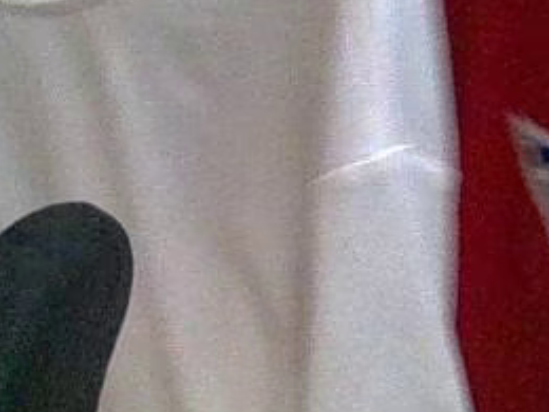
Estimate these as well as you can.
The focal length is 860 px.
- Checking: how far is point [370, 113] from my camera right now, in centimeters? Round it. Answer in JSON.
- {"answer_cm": 22}
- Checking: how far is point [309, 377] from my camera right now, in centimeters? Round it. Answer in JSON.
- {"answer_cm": 27}
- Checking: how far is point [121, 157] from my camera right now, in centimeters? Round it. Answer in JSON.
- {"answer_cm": 30}
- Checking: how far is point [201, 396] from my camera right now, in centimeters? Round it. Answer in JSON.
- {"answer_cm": 34}
